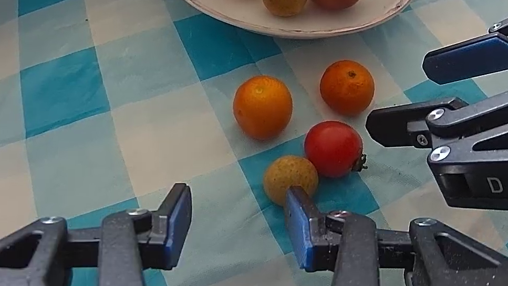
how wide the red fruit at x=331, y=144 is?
2.9 cm
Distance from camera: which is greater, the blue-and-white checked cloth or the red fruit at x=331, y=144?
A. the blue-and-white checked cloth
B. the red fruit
A.
